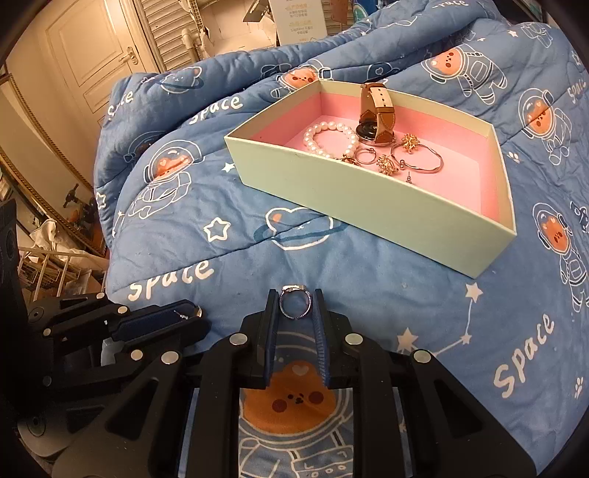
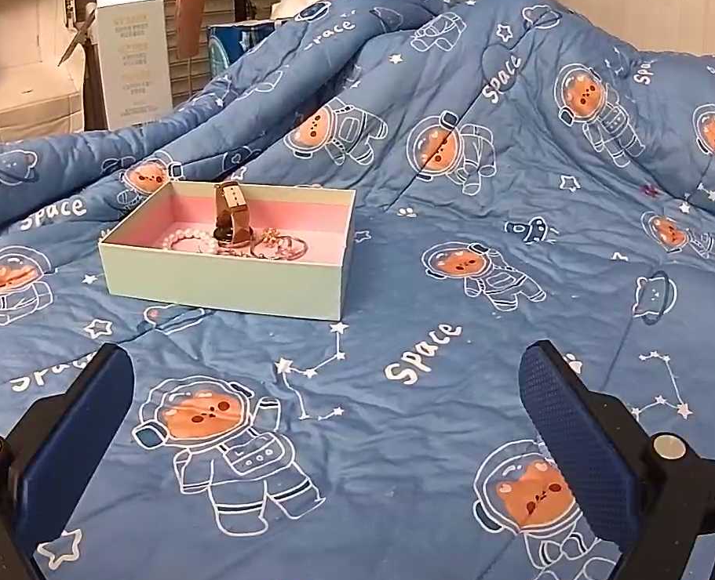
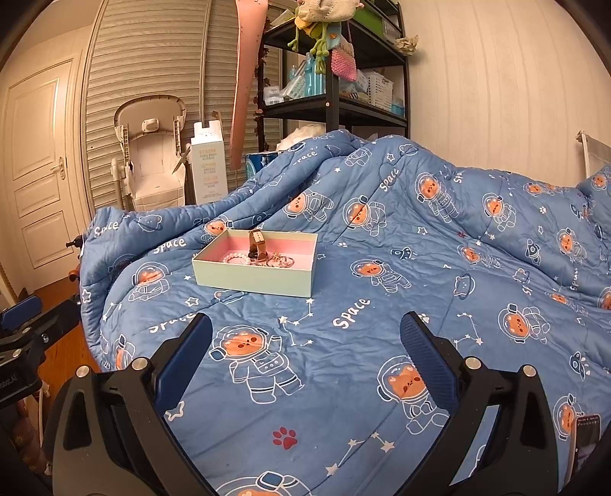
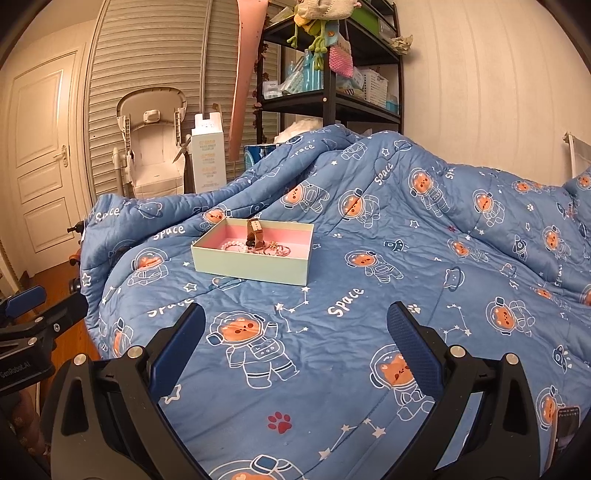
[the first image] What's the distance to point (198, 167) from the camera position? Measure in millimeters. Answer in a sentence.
Seen from the camera, point (198, 167) lies at a depth of 205 millimetres.
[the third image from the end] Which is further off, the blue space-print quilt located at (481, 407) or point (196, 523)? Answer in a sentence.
Measured from the camera, the farther of the blue space-print quilt located at (481, 407) and point (196, 523) is the blue space-print quilt located at (481, 407).
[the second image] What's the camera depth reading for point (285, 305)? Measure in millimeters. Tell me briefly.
The image puts point (285, 305) at a depth of 361 millimetres.
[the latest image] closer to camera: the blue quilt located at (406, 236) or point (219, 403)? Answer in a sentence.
In the comparison between the blue quilt located at (406, 236) and point (219, 403), the closer to the camera is point (219, 403).
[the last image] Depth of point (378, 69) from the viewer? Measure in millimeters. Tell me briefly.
Along the camera's viewing axis, point (378, 69) is 1174 millimetres out.
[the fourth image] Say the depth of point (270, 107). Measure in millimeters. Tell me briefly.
In camera coordinates, point (270, 107) has a depth of 996 millimetres.
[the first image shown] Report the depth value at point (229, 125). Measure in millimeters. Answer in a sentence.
From the look of it, point (229, 125) is 235 millimetres from the camera.
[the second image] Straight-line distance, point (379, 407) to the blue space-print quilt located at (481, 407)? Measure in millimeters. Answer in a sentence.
In the real scene, point (379, 407) and the blue space-print quilt located at (481, 407) are separated by 64 millimetres, point to point.
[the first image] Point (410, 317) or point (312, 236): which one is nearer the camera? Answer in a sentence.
Of the two, point (410, 317) and point (312, 236), the one nearest the camera is point (410, 317).
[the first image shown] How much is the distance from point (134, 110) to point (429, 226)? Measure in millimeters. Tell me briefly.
distance from point (134, 110) to point (429, 226) is roughly 336 millimetres
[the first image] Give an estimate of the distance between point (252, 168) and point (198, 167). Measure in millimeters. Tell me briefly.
Point (252, 168) and point (198, 167) sit about 78 millimetres from each other.
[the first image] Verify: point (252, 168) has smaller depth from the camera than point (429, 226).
No
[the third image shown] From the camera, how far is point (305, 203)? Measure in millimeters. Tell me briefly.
The depth of point (305, 203) is 531 millimetres.
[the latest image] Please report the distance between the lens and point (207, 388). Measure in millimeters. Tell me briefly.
The distance between the lens and point (207, 388) is 173 millimetres.
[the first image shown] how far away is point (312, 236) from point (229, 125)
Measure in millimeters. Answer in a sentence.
Taking depth into account, point (229, 125) and point (312, 236) are 179 millimetres apart.
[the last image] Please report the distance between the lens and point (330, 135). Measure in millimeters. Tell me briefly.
Point (330, 135) sits 659 millimetres from the camera.
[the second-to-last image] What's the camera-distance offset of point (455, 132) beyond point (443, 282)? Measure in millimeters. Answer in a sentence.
The camera's distance to point (455, 132) is greater than its distance to point (443, 282) by 689 millimetres.
